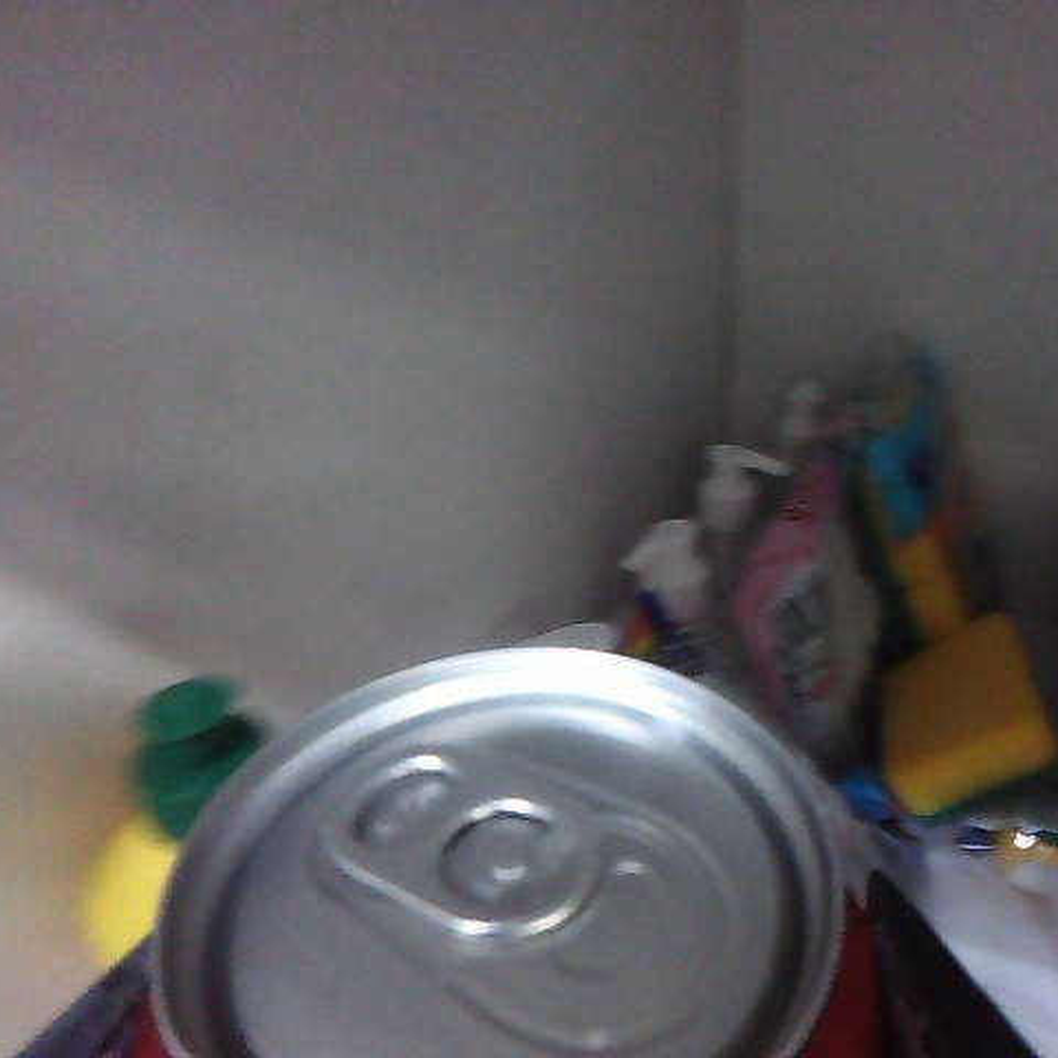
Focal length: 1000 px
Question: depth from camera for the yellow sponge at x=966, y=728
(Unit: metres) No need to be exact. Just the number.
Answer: 0.37

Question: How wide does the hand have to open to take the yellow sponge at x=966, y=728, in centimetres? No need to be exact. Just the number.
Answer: 6

